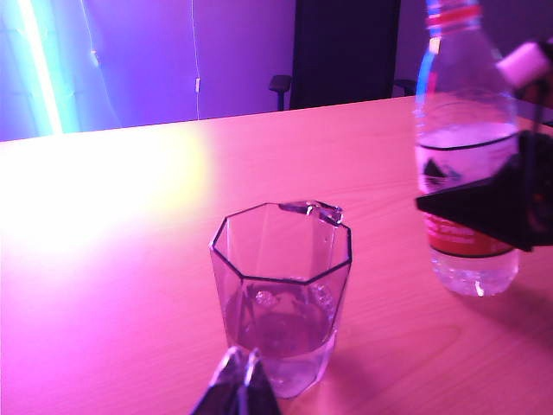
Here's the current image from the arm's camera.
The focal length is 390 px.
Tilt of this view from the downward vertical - 60 degrees
